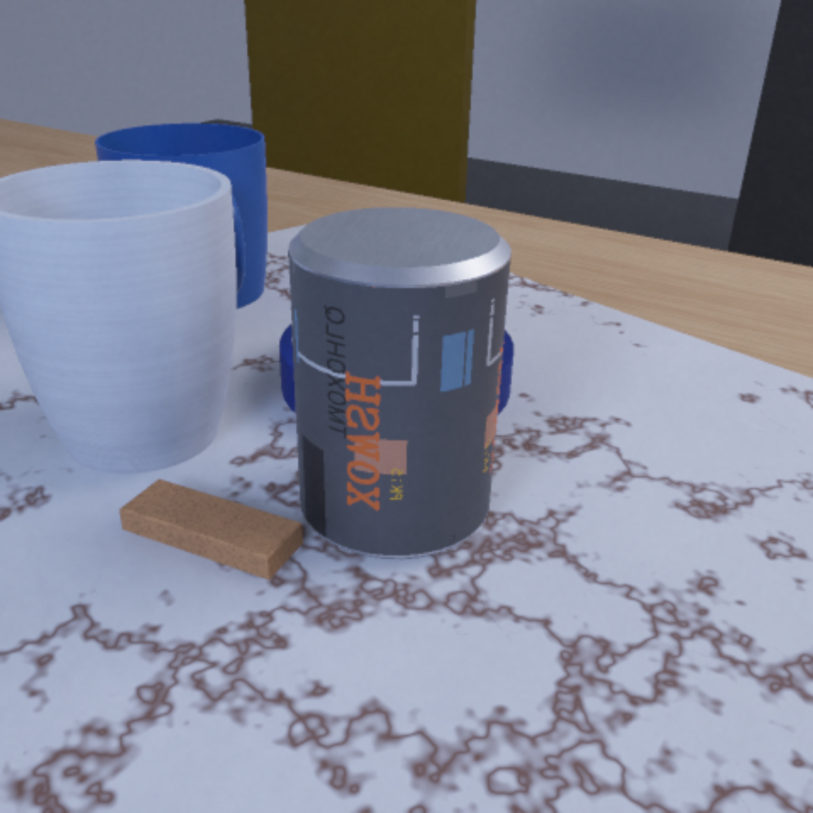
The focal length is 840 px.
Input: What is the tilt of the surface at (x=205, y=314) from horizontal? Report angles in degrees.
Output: 86
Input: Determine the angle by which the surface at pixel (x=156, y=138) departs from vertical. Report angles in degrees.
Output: 0
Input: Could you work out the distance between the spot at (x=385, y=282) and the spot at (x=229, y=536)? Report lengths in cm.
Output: 11
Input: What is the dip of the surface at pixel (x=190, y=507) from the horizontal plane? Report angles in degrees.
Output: 0
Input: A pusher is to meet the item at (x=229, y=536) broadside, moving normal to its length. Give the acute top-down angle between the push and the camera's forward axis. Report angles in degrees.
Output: 25
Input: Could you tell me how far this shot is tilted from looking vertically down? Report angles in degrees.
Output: 61
